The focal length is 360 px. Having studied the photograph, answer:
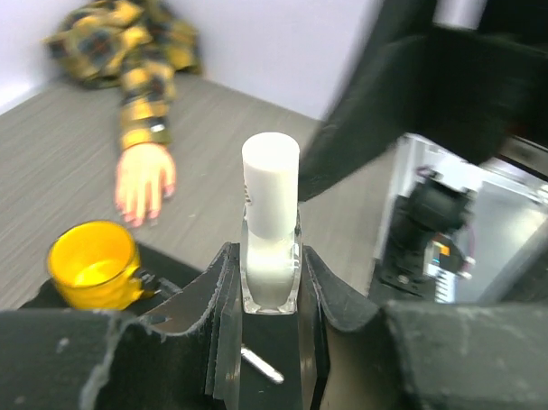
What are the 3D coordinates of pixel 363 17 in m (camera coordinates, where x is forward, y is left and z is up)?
(0.657, -0.167, 0.350)

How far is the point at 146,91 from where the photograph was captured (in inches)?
25.84

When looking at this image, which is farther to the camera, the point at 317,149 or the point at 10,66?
the point at 10,66

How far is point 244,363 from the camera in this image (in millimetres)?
412

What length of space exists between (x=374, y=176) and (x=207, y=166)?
32.0cm

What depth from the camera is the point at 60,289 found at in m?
0.38

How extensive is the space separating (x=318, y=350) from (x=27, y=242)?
0.53 meters

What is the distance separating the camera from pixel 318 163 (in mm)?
125

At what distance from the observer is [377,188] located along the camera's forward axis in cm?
66.9

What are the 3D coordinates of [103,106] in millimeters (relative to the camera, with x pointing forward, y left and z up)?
(694, 334, 193)

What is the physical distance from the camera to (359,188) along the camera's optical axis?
0.66 meters

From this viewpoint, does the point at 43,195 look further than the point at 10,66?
No

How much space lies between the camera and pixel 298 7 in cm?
68.9

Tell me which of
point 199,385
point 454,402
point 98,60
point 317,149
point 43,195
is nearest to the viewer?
point 454,402

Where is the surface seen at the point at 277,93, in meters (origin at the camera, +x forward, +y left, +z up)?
(0.825, -0.009, 0.260)

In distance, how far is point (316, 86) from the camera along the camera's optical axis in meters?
0.78

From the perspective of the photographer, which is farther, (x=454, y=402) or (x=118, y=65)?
(x=118, y=65)

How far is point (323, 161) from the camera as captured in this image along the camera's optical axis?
0.409 ft

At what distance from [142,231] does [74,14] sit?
1.643ft

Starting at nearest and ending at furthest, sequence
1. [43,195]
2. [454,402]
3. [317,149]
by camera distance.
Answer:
[454,402] < [317,149] < [43,195]

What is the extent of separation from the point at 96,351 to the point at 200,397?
38 millimetres

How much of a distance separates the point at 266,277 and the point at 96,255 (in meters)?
0.41

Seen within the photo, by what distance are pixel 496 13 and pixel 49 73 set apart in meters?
0.84
